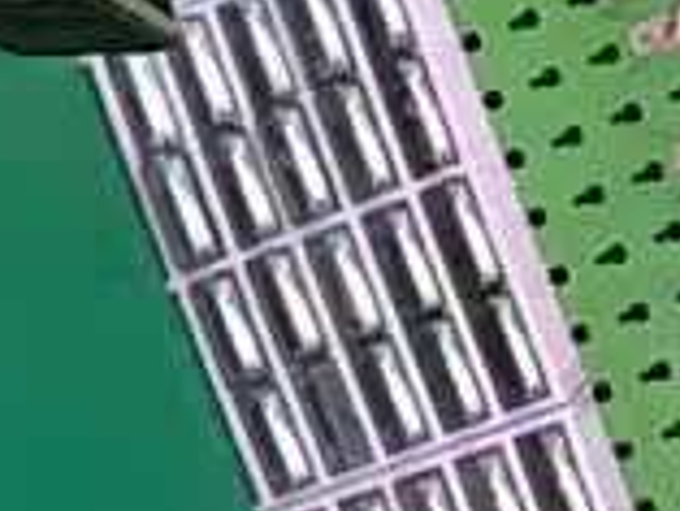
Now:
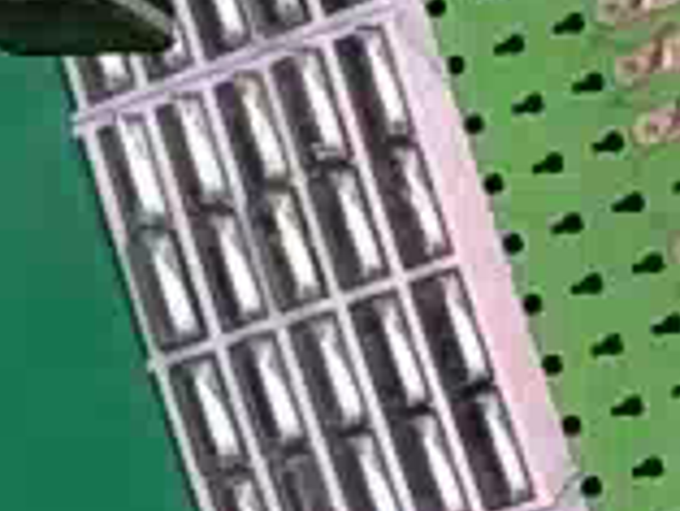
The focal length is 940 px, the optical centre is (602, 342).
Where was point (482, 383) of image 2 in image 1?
[494, 286]
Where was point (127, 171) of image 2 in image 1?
[136, 95]
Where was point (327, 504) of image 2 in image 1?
[349, 410]
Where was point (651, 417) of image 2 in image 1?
[657, 323]
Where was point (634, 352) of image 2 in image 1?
[637, 260]
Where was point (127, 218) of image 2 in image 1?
[140, 146]
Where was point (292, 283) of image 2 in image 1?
[304, 197]
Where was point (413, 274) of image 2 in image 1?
[422, 184]
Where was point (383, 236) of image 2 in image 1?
[391, 148]
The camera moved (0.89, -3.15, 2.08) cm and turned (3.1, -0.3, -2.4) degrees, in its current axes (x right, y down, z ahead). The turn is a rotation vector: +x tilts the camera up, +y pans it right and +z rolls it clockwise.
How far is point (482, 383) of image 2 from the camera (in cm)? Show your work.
Match in image 1: (494, 286)
Lens distortion: small
Without the rotation = (494, 286) rotated by (-3.1, 0.3, 2.4) degrees = (501, 333)
Parallax in y = 333 - 383 = -50 px
Pixels from centre = 333 - 342 = -9 px
Depth = (focal length * move down - pixels from centre * move ahead) / parallax = (940 * (-3.15) - (-9) * 2.08) / (-50) = (-2961 - (-18.72)) / (-50) = -2942.28 / (-50) = 58.8 cm
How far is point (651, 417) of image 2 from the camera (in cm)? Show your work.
Match in image 1: (657, 323)
Lens distortion: small
Without the rotation = (657, 323) rotated by (-3.1, 0.3, 2.4) degrees = (662, 376)
Parallax in y = 376 - 417 = -41 px
Pixels from centre = 376 - 342 = 34 px
Depth = (focal length * move down - pixels from centre * move ahead) / parallax = (940 * (-3.15) - 34 * 2.08) / (-41) = (-2961 - 70.72) / (-41) = -3031.72 / (-41) = 73.9 cm
